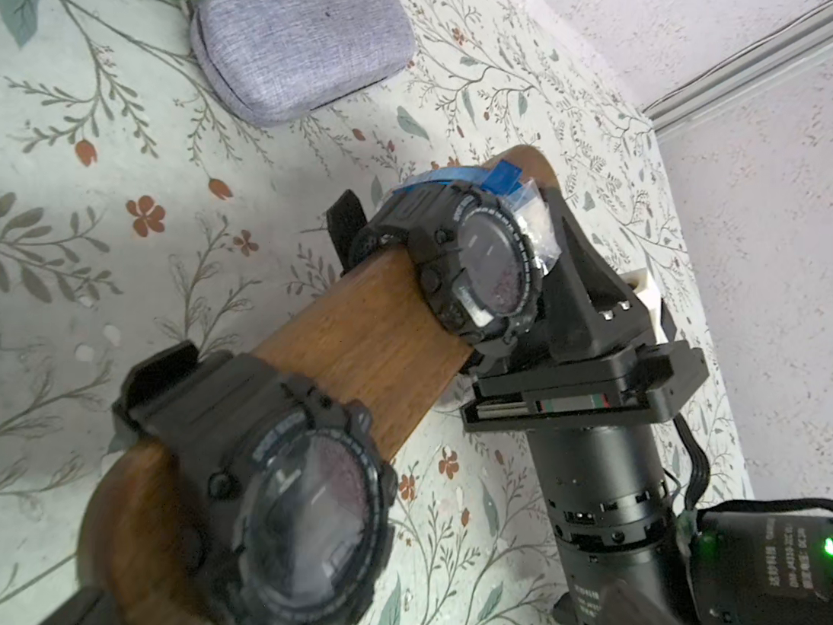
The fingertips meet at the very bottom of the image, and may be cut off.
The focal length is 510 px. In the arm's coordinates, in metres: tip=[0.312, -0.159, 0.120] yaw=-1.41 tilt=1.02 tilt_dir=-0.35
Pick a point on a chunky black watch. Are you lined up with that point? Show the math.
Chunky black watch: pixel (298, 504)
Spot straight below the gripper: (332, 606)
Gap right in the picture ≈ -0.010 m
Gap up in the picture ≈ 0.019 m
Picture right, in the arm's axes = (cos(yaw), sin(yaw)) = (cos(-1.41), sin(-1.41)) = (0.160, -0.987)
Picture up, in the arm's axes = (-sin(yaw), cos(yaw)) = (0.987, 0.160)
Move = gap right × picture right + gap up × picture up = -0.010 × (0.160, -0.987) + 0.019 × (0.987, 0.160) = (0.017, 0.013) m
Goal = tip + move = (0.312, -0.159) + (0.017, 0.013) = (0.329, -0.146) m
Distance to move = √(0.017² + 0.013²) = 0.021 m
Lined up (within 0.02 m)? 0.021 ≥ 0.02, so no
